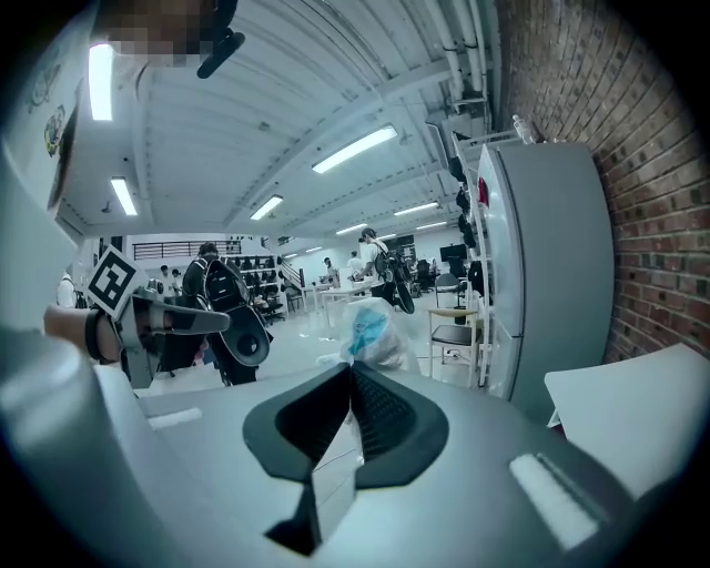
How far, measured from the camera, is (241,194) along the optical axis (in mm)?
2727

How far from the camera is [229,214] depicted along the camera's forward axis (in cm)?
330.8

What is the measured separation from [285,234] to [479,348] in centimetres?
436.0

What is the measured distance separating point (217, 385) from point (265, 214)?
3574mm

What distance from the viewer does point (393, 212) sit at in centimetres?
409.7

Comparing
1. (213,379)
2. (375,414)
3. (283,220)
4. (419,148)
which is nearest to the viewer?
(375,414)

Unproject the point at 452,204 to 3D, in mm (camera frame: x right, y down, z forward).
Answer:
(2593, -2023, 3775)

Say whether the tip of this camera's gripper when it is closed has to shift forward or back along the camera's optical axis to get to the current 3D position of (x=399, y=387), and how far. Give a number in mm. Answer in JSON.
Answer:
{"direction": "back", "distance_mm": 35}

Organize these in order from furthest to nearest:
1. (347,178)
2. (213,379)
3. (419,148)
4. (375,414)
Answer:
(347,178)
(419,148)
(213,379)
(375,414)

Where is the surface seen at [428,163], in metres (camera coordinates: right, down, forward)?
(1.394, -2.178, 2.544)

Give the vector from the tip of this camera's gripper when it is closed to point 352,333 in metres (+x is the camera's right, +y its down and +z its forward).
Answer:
(0.006, -0.017, 0.006)

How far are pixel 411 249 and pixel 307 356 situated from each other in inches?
137.22

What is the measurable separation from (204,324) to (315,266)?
4.080m

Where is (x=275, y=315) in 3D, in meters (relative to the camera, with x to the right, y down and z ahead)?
(-1.923, 0.841, 3.900)

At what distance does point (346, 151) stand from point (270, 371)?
9.314 feet

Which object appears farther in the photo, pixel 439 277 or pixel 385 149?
pixel 439 277

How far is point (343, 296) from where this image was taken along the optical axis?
267.0cm

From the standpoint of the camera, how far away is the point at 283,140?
1739mm

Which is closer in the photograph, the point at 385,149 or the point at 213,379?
the point at 213,379

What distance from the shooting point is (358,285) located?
2555 millimetres

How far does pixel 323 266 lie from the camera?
413.0 cm

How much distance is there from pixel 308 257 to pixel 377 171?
256.7 centimetres

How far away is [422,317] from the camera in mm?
2940

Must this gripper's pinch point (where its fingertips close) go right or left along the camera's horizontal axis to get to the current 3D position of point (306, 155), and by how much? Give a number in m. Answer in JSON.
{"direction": "left", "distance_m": 0.645}

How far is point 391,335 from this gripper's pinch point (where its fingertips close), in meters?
0.037

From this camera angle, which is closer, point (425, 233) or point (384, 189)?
point (384, 189)

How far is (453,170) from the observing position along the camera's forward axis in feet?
3.280
